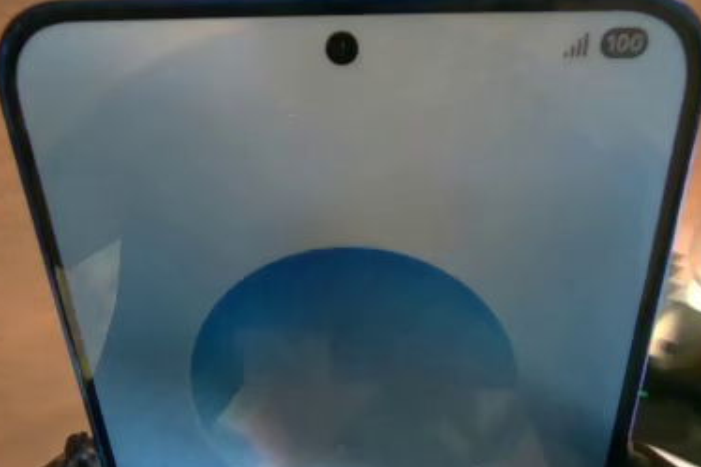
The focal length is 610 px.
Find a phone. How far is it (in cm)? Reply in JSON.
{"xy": [353, 180], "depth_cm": 7.1}
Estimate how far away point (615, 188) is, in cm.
7.1
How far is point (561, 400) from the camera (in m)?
0.083
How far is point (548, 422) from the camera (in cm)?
8.4
